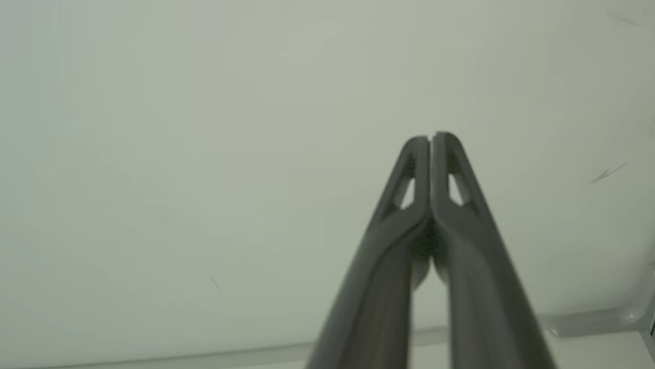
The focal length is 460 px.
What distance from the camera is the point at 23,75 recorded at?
0.59 m

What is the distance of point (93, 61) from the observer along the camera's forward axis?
57.3 centimetres

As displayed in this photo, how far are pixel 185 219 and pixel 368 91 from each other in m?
0.34

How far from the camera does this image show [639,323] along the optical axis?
2.473 feet

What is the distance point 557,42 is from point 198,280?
0.65 meters

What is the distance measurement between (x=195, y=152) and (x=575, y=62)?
50.8 cm

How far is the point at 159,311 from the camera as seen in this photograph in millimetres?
870

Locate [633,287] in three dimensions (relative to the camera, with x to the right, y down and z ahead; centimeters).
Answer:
(55.7, 19.5, 78.7)

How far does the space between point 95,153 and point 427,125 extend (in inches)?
17.17

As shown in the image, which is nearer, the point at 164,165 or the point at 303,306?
the point at 164,165

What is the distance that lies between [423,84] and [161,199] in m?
0.40

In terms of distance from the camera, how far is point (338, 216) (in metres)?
0.71

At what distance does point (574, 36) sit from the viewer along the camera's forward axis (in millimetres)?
506

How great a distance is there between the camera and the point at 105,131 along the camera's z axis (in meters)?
0.64

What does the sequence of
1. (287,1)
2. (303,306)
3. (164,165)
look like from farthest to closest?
(303,306), (164,165), (287,1)

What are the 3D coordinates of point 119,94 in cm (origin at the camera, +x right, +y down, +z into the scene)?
(-25.0, -11.1, 59.9)

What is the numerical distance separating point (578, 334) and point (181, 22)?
804mm

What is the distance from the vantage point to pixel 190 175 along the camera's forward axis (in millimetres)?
675

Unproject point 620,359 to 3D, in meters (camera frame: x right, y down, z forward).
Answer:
(0.496, 0.302, 0.744)

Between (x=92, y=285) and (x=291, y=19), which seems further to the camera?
(x=92, y=285)

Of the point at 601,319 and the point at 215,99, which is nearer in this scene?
the point at 215,99

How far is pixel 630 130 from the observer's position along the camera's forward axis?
1.912ft

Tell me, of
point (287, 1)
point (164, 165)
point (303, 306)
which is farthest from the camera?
point (303, 306)
